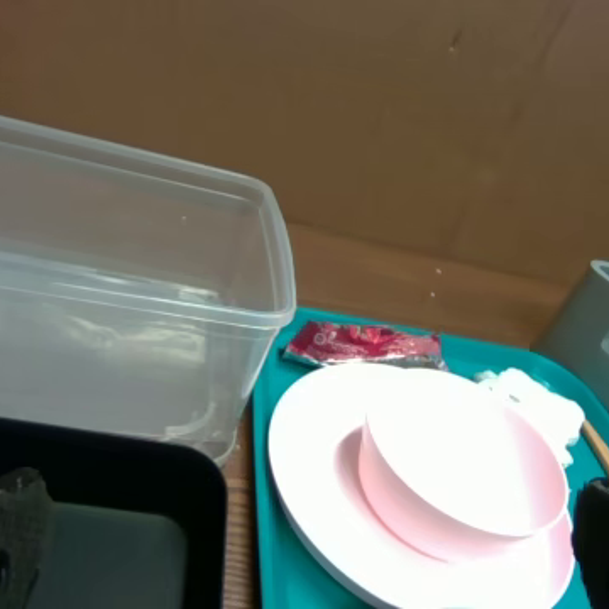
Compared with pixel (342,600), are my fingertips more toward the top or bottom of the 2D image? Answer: Top.
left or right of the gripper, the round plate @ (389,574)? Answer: Right.
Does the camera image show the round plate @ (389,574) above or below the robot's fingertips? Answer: Below.
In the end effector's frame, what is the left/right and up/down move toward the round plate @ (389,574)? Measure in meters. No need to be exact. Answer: Right 0.04 m, down 0.16 m.
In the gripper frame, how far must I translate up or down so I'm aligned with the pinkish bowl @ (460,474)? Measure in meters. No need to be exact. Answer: Down 0.18 m.
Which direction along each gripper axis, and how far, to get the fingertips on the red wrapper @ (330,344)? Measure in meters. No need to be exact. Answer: Right 0.01 m, down 0.13 m, forward 0.28 m.
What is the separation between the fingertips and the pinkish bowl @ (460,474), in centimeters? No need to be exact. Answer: ~28 cm.
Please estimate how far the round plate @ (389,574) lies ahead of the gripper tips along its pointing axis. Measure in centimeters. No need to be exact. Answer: ~11 cm.
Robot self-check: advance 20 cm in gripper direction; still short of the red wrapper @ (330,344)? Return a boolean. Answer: True
